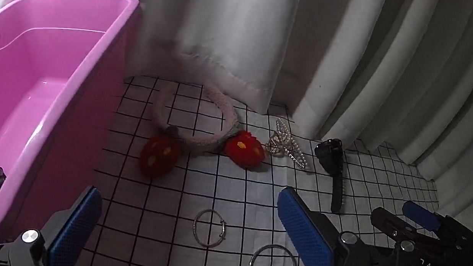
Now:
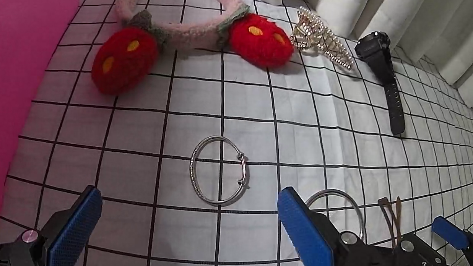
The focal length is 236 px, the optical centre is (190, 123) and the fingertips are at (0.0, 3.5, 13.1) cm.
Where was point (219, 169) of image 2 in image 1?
[209, 227]
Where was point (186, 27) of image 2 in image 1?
[198, 139]
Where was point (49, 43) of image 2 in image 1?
[104, 128]
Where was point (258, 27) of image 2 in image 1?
[243, 142]
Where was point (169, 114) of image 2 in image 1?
[184, 193]
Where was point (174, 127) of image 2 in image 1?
[186, 201]
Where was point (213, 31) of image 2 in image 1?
[215, 143]
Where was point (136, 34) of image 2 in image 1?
[168, 142]
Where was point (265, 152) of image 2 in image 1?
[236, 220]
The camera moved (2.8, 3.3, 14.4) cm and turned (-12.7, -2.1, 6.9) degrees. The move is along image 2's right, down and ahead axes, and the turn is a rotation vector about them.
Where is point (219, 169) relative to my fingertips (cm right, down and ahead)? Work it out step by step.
Match in image 1: (209, 227)
Lens distortion: small
With the camera's turn undone = (209, 227) rotated by (12.7, 2.1, -6.9) degrees = (225, 166)
Shift in x = 225 - 219 = 6 px, too small to triangulate
Depth by eye ≈ 17.8 cm
Right of the camera = (x - centre x) · depth / focal length = (219 - 190) · 17.8 / 236 = 2.2 cm
Down from the camera = (y - centre y) · depth / focal length = (169 - 123) · 17.8 / 236 = 3.5 cm
Offset = (right, down, depth) - fingertips = (2.2, 3.5, 17.8) - (0.0, 3.5, 13.1) = (2.2, 0.0, 4.7) cm
If I closed now, would that point be between the fingertips? no
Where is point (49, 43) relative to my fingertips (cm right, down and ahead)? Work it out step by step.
Match in image 1: (104, 128)
Lens distortion: too large to triangulate
Depth by eye ≈ 21.1 cm
Right of the camera ≈ -15.2 cm
Down from the camera ≈ -8.6 cm
Offset = (right, down, depth) - fingertips = (-15.2, -8.6, 21.1) - (0.0, 3.5, 13.1) = (-15.2, -12.1, 8.0) cm
If I closed now, would that point be between the fingertips? no
